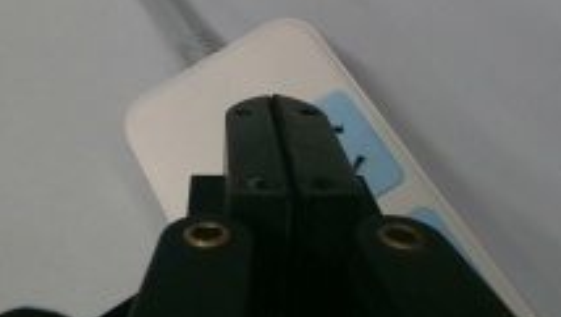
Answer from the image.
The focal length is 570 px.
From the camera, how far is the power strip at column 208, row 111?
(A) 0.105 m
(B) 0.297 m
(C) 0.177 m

C

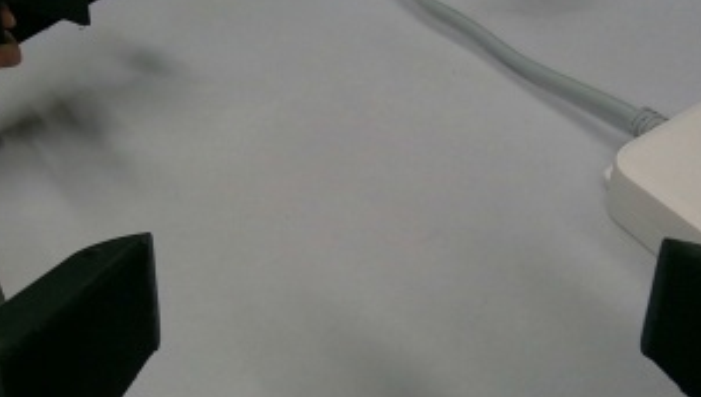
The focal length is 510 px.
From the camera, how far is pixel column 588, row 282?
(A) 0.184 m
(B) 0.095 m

A

